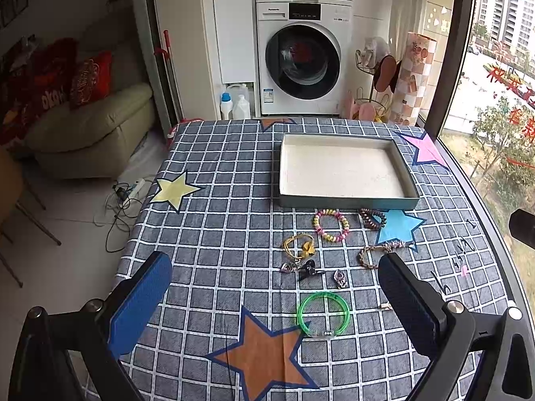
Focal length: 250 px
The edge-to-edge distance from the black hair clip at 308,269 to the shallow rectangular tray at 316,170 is 0.116 m.
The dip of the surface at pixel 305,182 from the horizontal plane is 2 deg.
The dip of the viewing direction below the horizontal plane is 49 deg.
